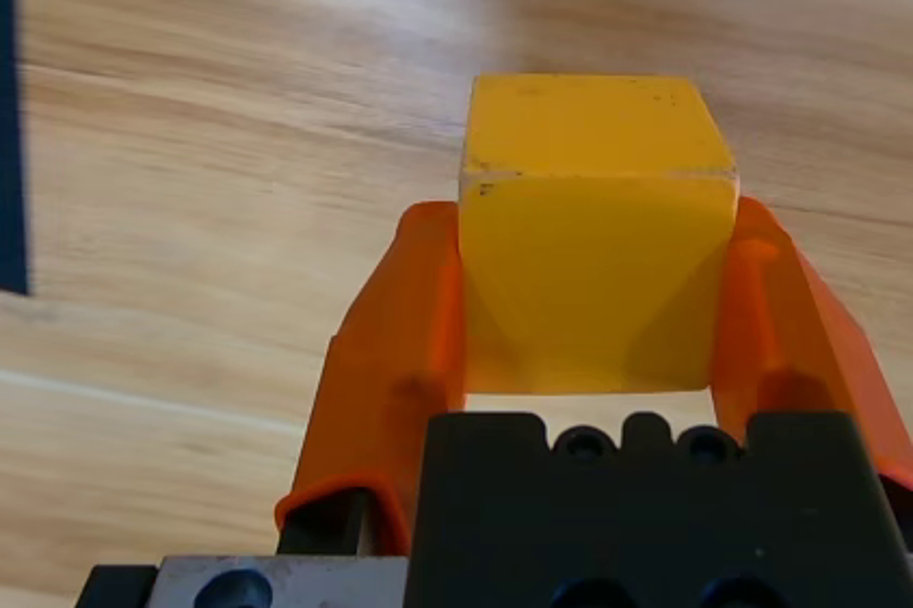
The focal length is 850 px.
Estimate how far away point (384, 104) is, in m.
0.199
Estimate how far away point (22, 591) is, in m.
0.276
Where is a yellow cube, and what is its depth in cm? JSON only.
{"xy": [600, 178], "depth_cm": 11.9}
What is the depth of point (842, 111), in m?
0.197
